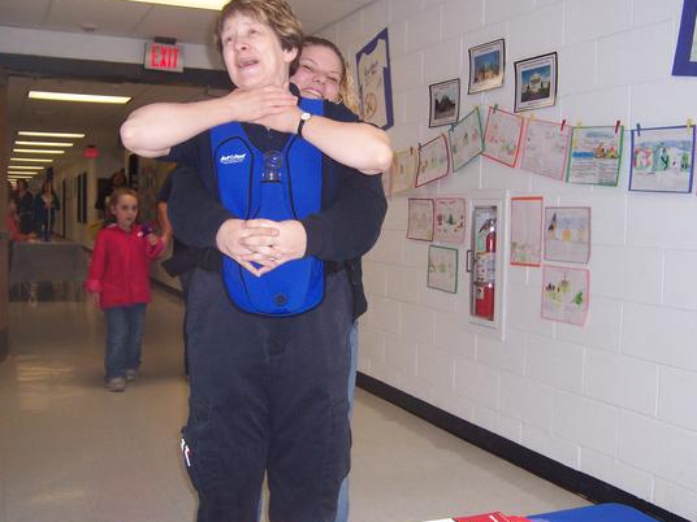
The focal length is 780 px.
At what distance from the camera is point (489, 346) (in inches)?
144

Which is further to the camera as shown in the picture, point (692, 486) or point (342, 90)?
point (692, 486)

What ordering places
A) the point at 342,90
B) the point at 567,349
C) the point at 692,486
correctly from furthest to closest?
the point at 567,349 > the point at 692,486 > the point at 342,90

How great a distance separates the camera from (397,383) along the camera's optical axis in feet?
14.9

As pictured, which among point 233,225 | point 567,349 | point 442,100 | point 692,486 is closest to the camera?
point 233,225

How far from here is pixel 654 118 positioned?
2.73 m

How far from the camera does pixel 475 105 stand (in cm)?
378

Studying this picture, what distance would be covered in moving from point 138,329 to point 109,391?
1.39 feet

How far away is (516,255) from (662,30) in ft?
3.77

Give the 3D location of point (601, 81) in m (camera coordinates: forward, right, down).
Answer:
(2.97, 0.97, -0.69)

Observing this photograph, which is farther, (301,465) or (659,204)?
(659,204)

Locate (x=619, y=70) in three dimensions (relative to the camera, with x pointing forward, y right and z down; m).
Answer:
(2.88, 1.01, -0.71)

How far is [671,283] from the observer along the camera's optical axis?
8.78 feet

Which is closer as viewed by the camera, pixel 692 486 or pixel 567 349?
pixel 692 486

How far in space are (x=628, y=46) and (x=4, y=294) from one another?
4.58m

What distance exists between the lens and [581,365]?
10.1ft

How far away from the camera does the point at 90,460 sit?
11.5 ft

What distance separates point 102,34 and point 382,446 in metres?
3.89

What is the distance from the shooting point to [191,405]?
1.33m

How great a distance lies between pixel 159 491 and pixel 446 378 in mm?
1576

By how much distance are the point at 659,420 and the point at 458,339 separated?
4.35 ft

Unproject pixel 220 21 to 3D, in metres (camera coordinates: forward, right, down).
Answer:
(1.34, -0.22, -0.41)

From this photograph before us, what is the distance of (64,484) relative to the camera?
3180 millimetres
